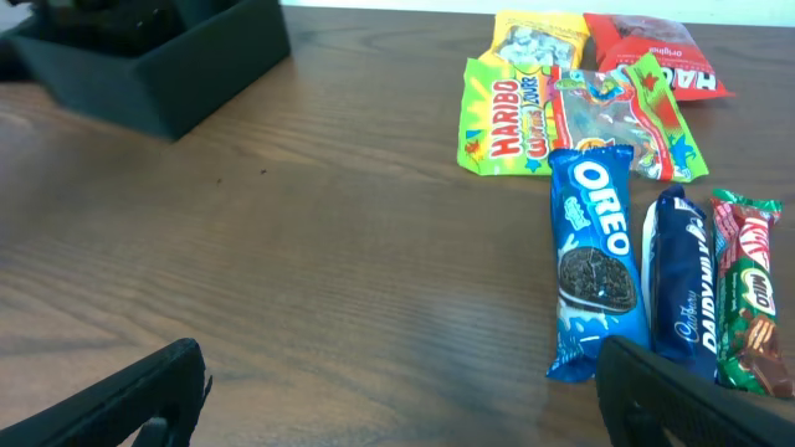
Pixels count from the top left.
> To make the Oreo pack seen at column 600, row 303's bounding box enclose the KitKat bar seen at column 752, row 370 as well, do you extend it on the left or right side?
a. right b. left
a
> Would it be wrong to say the KitKat bar is in the left half of the picture?
a. yes b. no
a
> Is the statement 'the Oreo pack is to the left of the gripper, as the camera sees it' true or false?
a. false b. true
a
